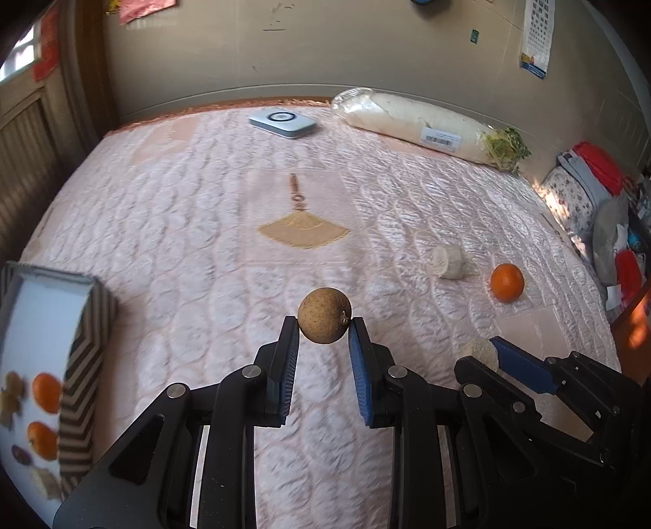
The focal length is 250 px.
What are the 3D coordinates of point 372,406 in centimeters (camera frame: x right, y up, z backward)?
(1.6, -4.4, -6.8)

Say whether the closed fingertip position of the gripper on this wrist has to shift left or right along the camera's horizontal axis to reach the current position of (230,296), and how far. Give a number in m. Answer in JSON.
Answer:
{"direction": "left", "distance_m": 0.064}

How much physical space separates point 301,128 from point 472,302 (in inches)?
11.25

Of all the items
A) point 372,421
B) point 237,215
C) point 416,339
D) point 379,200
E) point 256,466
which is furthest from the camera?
point 379,200

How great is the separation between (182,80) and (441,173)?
2.113ft

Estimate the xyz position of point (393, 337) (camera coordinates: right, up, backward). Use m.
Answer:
(0.048, -0.048, -0.159)

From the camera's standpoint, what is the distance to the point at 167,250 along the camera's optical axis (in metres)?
0.183

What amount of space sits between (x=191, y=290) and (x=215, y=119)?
1.081ft

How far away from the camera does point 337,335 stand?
11.1 centimetres

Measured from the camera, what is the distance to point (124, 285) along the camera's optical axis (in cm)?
15.8

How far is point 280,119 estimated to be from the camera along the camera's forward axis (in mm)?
306

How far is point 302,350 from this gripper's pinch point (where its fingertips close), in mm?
29

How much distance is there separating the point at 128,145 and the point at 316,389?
18.28 inches

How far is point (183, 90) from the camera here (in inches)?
18.10

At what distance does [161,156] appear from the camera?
0.272m

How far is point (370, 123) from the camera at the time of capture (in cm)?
31.4

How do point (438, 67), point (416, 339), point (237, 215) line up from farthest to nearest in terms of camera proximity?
point (438, 67) > point (237, 215) > point (416, 339)

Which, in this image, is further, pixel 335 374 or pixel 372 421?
pixel 335 374

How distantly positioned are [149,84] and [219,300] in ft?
2.223

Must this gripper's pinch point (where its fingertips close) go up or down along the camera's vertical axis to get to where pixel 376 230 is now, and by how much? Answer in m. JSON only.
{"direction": "up", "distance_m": 0.066}

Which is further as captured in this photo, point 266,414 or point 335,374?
point 335,374

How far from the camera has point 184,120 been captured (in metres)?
0.341

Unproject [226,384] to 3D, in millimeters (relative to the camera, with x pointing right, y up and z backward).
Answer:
(-31, -38, -71)

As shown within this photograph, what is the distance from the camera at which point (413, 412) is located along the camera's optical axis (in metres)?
0.059

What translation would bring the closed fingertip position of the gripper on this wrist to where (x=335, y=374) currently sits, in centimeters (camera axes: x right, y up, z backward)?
(0.8, -3.1, -1.2)

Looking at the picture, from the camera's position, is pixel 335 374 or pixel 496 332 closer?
pixel 335 374

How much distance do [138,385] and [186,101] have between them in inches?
26.63
